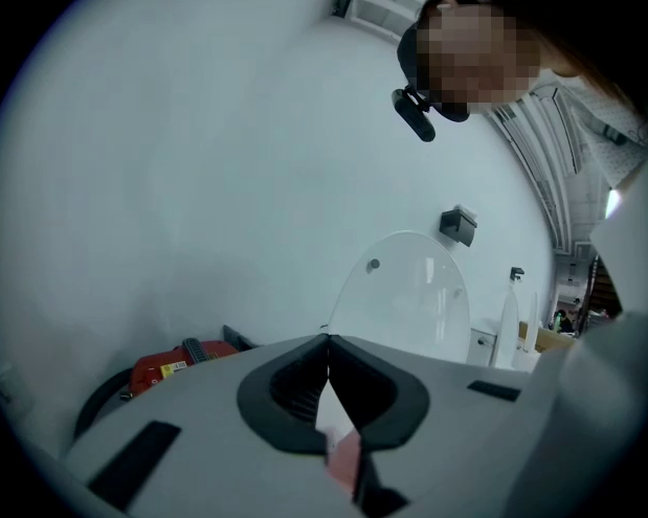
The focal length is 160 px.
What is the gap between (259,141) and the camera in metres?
0.495

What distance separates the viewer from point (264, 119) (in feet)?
1.604

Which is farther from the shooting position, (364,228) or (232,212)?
(364,228)

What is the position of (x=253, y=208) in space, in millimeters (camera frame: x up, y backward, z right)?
(175, -510, -244)

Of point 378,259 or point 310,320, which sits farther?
point 310,320

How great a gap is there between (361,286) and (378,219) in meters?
0.448

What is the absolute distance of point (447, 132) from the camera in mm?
659

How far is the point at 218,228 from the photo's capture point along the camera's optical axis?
1.603 ft

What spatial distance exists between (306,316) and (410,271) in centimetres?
41.2

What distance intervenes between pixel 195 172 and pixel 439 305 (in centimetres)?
85.2

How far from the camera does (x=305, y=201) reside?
543 millimetres

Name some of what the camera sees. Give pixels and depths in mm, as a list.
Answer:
- lid (407, 296): 262 mm

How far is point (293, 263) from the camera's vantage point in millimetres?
542

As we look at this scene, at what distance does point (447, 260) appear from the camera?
0.298m

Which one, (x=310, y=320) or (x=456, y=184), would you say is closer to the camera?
(x=310, y=320)

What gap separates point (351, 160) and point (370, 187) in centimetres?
13.3

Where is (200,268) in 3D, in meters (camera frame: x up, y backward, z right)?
(-0.033, -0.480, -0.440)

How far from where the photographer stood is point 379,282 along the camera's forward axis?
0.799ft
